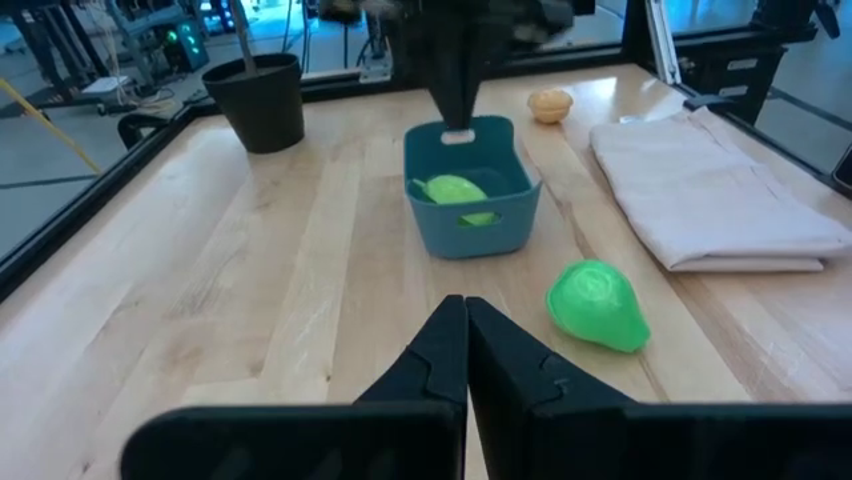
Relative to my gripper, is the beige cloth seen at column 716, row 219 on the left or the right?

right

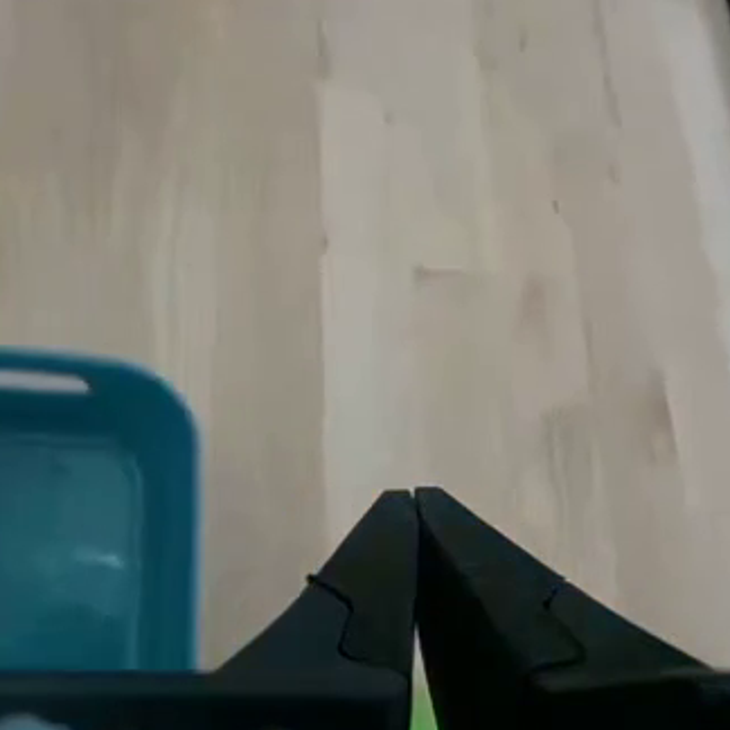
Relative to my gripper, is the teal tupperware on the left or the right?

left

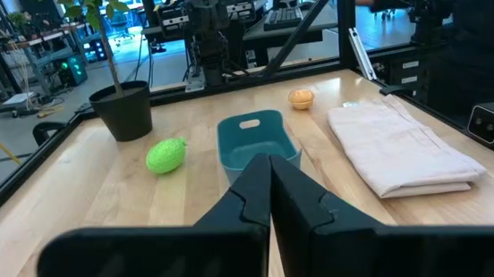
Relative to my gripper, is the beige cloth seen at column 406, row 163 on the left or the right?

right

